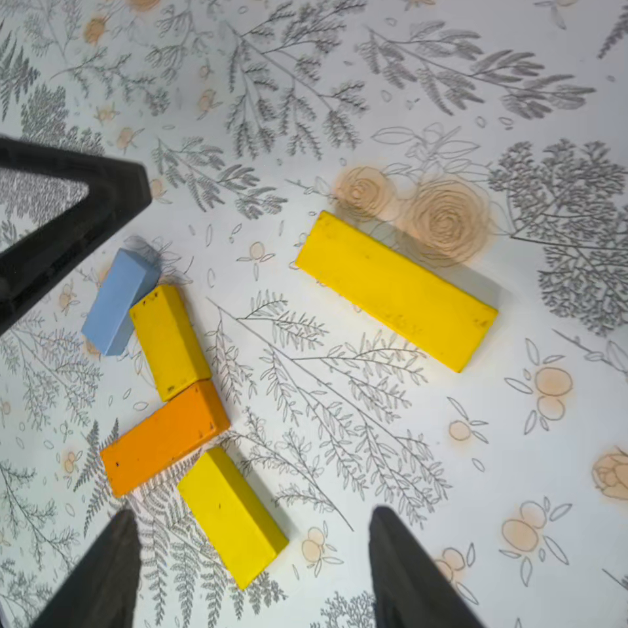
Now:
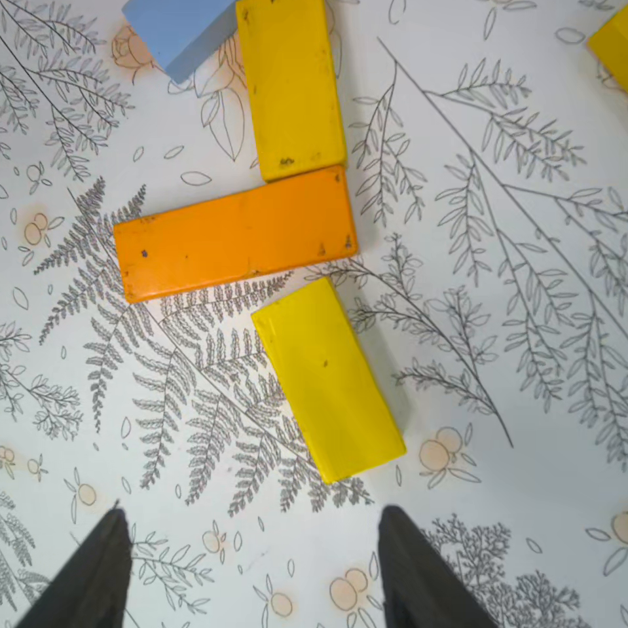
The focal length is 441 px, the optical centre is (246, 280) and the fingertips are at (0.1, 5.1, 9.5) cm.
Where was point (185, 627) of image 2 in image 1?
out of view
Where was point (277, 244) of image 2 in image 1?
[179, 438]
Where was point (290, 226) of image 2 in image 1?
[182, 425]
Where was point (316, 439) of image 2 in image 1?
[227, 560]
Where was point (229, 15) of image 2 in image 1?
[128, 317]
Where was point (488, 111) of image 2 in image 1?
[270, 319]
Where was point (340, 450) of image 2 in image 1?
[242, 563]
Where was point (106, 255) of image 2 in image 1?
[104, 469]
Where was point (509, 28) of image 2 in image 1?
[266, 271]
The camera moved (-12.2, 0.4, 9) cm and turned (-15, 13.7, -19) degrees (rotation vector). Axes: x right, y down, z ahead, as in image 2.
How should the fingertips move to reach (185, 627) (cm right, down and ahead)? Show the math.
Same point in image 1: out of view, so can't triangulate
Depth by eye ≈ 17.8 cm
Right of the camera ≈ -2.5 cm
Down from the camera ≈ 13.1 cm
From the fingertips = (right, down, depth) − fingertips = (-2.5, 13.1, 17.8) − (0.1, 5.1, 9.5) = (-2.6, 8.0, 8.3) cm
Between the fingers? no
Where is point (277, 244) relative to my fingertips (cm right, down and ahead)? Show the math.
Same point in image 1: (179, 438)
Lens distortion: small
With the camera's turn undone = (179, 438) rotated by (15, -13.7, 19) degrees = (41, 277)
Disparity in x = 41 − 277 = -236 px
Pixels from centre = 41 − 246 = -205 px
Depth = (focal length × move right − pixels from centre × move ahead) ÷ disparity = (441 × (-12.2) − (-205) × 9) ÷ (-236) = (-5380.2 − (-1845)) ÷ (-236) = -3535.2 ÷ (-236) = 15.0 cm
Right of the camera = (x − centre x) × depth ÷ focal length = (277 − 246) × 15.0 ÷ 441 = 1.1 cm
Down from the camera = (y − centre y) × depth ÷ focal length = (244 − 280) × 15.0 ÷ 441 = -1.2 cm
From the fingertips = (right, down, depth) − fingertips = (1.1, -1.2, 15.0) − (0.1, 5.1, 9.5) = (1.0, -6.3, 5.5) cm
Between the fingers? no
